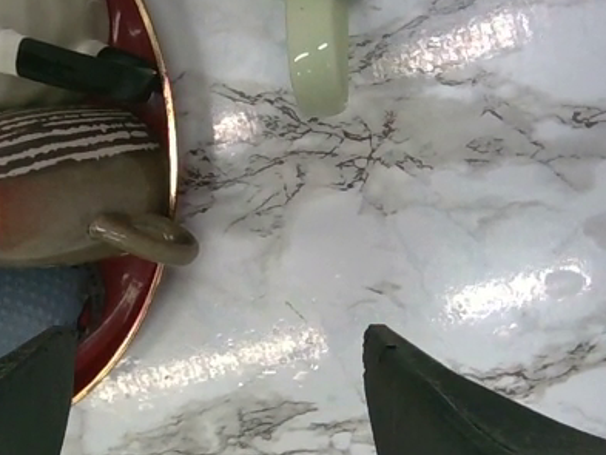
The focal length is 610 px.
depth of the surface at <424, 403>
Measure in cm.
Roughly 10.0 centimeters.
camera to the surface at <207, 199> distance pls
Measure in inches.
Roughly 10.8 inches.
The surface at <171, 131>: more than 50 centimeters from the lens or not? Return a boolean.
false
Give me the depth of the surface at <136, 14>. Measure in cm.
It's 24.6 centimeters away.
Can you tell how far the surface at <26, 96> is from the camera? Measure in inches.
It's about 8.5 inches away.
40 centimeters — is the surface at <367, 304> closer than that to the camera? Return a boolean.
true
